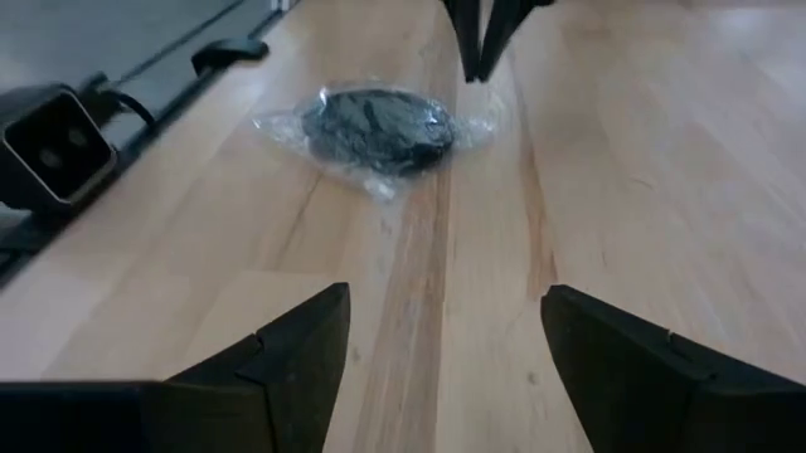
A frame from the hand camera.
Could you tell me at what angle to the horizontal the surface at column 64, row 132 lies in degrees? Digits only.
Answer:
88
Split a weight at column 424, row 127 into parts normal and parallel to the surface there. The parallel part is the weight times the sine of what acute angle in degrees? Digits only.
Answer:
14
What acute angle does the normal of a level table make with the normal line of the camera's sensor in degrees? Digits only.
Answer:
46
